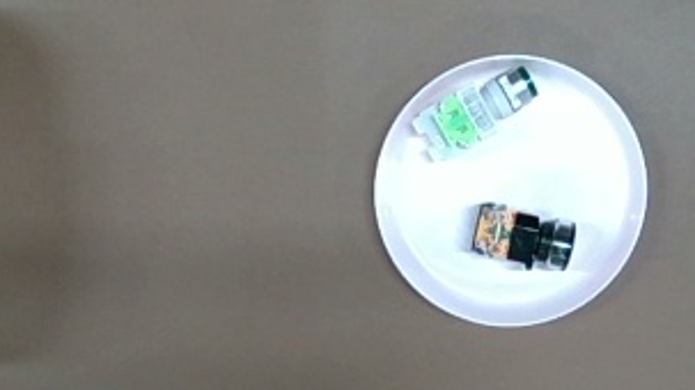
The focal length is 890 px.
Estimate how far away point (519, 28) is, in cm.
60.3
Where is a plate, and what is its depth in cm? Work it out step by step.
Position in the image: (563, 159)
Edge pixels: (375, 191), (645, 191)
Size in pixels = 645 - 375 = 270 px
Physical size ≈ 18.5 cm
Distance from the camera = focal length × physical size / size in pixels = 890 × 18.5 / 270 = 61.0 cm
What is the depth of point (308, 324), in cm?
64.5
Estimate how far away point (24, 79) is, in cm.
62.9
